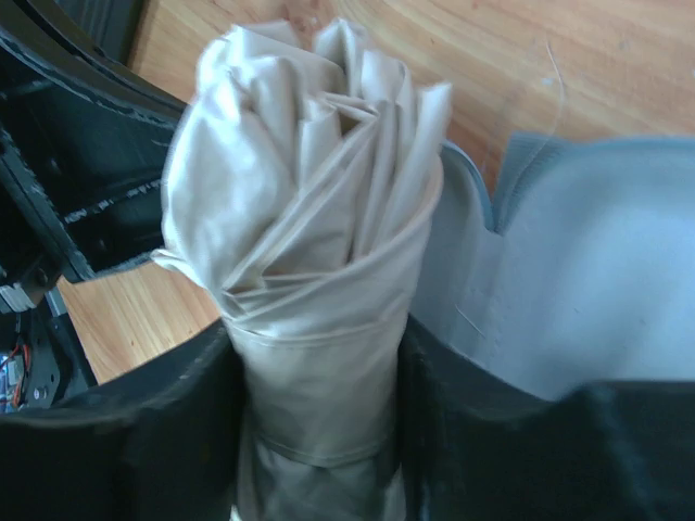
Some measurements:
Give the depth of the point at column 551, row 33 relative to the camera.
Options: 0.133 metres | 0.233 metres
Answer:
0.133 metres
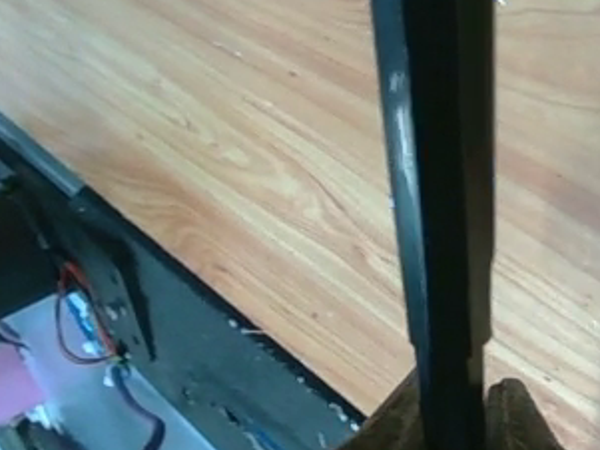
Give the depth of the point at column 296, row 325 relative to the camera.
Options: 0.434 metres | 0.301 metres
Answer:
0.301 metres
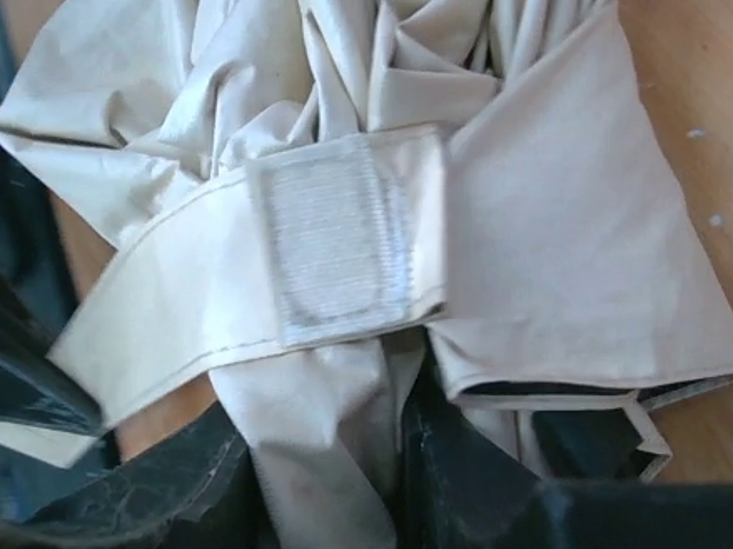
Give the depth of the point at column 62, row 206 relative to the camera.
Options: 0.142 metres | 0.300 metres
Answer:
0.300 metres
